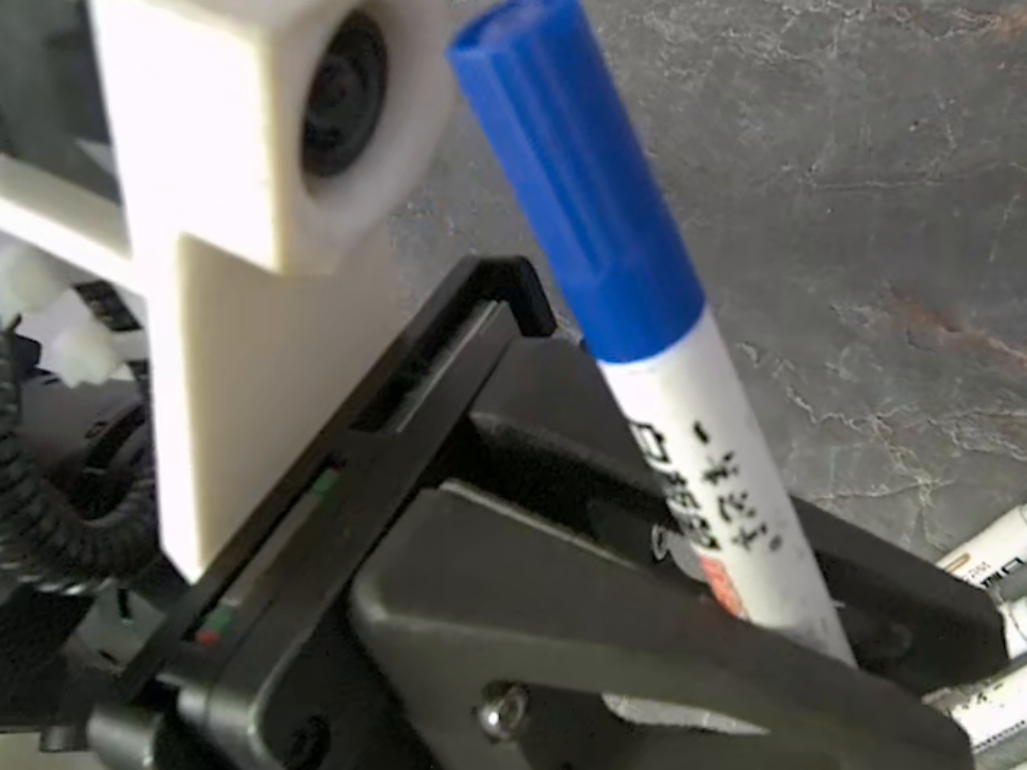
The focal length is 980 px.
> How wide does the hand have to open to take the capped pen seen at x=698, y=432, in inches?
0.5
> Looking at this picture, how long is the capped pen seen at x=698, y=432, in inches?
3.0
